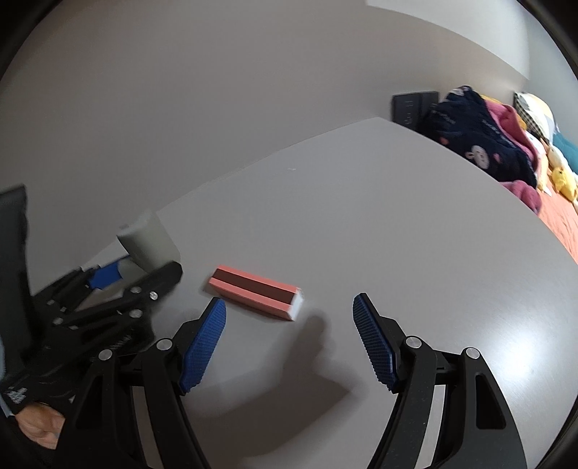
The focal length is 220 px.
distance camera to the spot at pixel (458, 234): 156 millimeters
straight-line distance the spot at pixel (137, 181) to the spot at pixel (319, 251): 240 millimeters
range offset the spot at pixel (137, 181) behind the spot at pixel (309, 236): 38 millimeters
nearest to cam (the spot at pixel (328, 126)|the spot at pixel (124, 314)): the spot at pixel (124, 314)
